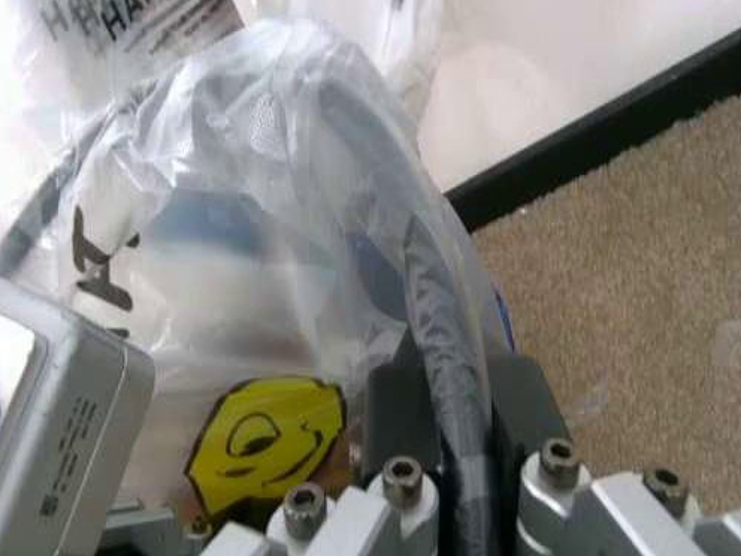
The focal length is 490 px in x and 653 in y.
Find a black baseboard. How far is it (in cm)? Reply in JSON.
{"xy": [531, 171], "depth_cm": 46.5}
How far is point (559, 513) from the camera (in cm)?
8.9
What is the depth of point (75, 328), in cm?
9.9
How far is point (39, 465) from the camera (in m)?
0.096
